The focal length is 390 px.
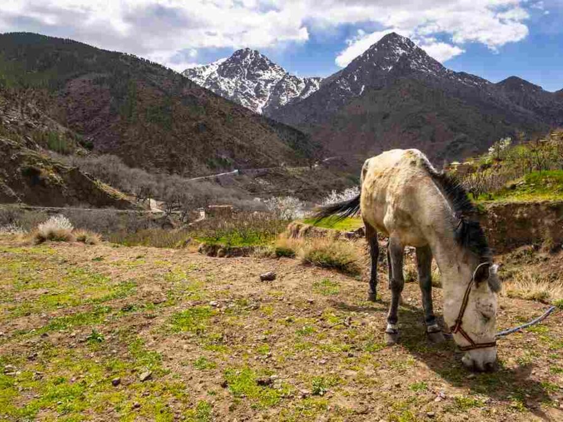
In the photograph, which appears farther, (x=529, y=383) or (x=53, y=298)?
(x=53, y=298)

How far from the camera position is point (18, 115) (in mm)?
60611

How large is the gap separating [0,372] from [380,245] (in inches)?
305

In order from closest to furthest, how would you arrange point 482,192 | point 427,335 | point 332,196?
point 427,335
point 482,192
point 332,196

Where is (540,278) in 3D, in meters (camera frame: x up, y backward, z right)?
(-1.44, -8.12, 5.47)

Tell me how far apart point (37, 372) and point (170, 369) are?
1.40 metres

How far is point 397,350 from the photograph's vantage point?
4515 millimetres

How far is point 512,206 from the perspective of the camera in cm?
1107

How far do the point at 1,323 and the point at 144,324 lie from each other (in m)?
2.05

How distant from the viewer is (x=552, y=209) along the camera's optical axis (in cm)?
1047

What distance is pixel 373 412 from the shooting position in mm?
3344

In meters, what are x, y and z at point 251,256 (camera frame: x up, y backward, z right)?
(-1.17, -10.10, -0.75)

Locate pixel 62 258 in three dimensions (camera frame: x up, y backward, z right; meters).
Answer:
(-1.16, -9.76, -5.33)

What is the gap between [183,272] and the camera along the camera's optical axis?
829 cm

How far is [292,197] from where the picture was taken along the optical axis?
6972 cm

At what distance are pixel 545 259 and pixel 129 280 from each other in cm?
1013

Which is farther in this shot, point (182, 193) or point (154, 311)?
point (182, 193)

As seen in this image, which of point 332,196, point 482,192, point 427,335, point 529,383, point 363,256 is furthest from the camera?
point 332,196

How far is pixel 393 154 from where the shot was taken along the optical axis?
5.42 m

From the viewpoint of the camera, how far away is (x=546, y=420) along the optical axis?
3.11m

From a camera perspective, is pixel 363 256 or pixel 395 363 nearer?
pixel 395 363

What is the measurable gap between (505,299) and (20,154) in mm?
42050

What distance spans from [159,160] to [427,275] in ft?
254
